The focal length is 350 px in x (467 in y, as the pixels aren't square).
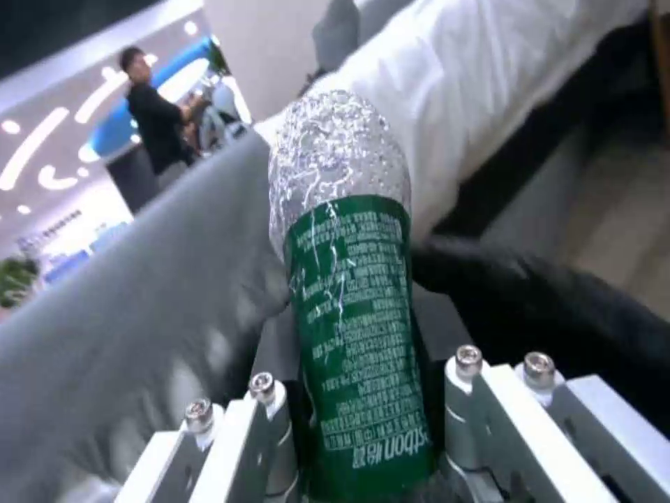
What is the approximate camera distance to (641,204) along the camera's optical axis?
84.3cm

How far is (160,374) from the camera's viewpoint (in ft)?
1.33

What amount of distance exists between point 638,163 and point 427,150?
831 millimetres

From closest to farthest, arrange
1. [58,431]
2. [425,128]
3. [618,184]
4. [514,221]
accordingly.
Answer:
[58,431] < [425,128] < [514,221] < [618,184]

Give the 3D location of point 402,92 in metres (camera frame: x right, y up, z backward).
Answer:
(0.114, 0.194, -0.574)

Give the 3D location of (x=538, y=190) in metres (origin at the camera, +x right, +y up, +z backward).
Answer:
(0.479, 0.099, -0.795)

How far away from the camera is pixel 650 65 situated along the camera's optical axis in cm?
93.8

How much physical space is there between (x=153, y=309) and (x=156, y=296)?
0.01 meters

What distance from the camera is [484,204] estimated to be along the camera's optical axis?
0.70 meters

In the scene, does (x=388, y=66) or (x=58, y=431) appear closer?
(x=58, y=431)

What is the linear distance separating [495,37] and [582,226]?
19.93 inches

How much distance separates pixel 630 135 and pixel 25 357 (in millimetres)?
1518

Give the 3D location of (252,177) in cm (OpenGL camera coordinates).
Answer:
(-11.4, 7.3, -48.0)

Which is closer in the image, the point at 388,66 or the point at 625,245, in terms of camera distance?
the point at 388,66

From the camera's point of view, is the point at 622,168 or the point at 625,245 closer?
the point at 625,245

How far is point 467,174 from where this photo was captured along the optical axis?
2.032ft

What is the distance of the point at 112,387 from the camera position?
0.39m

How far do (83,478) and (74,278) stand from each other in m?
0.17

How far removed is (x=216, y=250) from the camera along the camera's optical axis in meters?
0.45

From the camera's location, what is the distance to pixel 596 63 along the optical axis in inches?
33.14

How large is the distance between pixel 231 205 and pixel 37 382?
259 millimetres

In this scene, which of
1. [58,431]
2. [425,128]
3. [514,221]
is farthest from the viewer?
[514,221]

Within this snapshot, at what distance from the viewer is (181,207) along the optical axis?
45.4 centimetres
